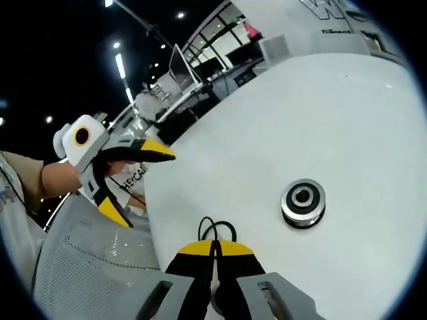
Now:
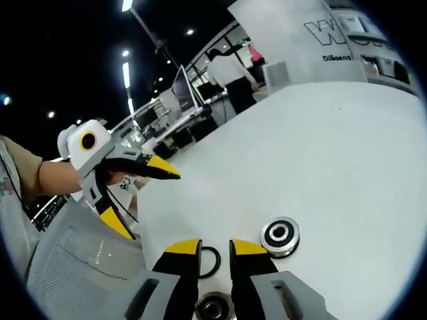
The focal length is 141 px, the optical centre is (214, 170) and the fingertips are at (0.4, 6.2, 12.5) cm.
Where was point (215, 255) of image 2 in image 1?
[230, 229]
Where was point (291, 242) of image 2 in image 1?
[316, 209]
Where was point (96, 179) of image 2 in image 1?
[93, 172]
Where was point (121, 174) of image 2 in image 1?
[119, 163]
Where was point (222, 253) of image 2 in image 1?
[237, 228]
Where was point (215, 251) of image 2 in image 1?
[229, 225]
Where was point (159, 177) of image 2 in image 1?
[155, 160]
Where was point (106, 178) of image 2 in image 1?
[105, 169]
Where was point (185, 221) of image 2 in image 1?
[188, 199]
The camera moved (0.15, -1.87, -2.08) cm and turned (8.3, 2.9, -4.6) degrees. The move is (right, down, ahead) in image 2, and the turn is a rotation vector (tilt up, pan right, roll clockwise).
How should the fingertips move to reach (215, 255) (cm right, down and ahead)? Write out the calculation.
Match in image 1: (230, 229)
Lens distortion: too large to triangulate
Depth by eye ~ 15.1 cm
Right of the camera ~ 0.0 cm
Down from the camera ~ 10.4 cm
From the fingertips = (right, down, depth) - fingertips = (0.0, 10.4, 15.1) - (0.4, 6.2, 12.5) = (-0.4, 4.2, 2.6) cm
Would closing now pinch that exact spot? no
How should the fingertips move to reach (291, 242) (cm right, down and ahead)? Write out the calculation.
Match in image 1: (316, 209)
Lens distortion: too large to triangulate
Depth by eye ~ 10.7 cm
Right of the camera ~ 7.2 cm
Down from the camera ~ 6.9 cm
From the fingertips = (right, down, depth) - fingertips = (7.2, 6.9, 10.7) - (0.4, 6.2, 12.5) = (6.8, 0.7, -1.8) cm
Would closing now pinch that exact spot? no
